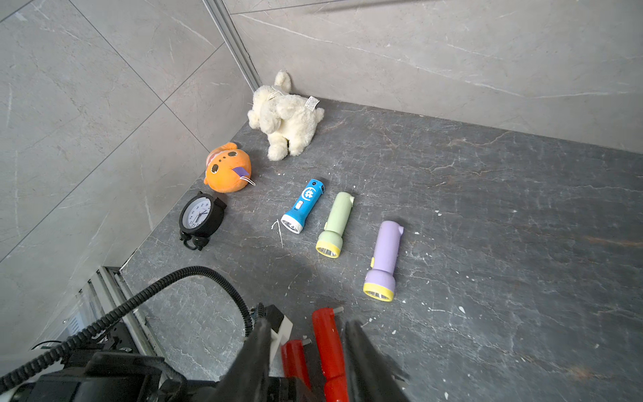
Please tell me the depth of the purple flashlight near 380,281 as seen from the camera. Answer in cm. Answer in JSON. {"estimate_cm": 34.3}
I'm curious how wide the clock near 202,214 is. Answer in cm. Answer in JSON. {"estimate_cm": 13.9}
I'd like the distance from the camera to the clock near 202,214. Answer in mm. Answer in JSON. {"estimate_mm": 565}
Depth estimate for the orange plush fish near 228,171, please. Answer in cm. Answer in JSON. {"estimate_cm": 53.2}
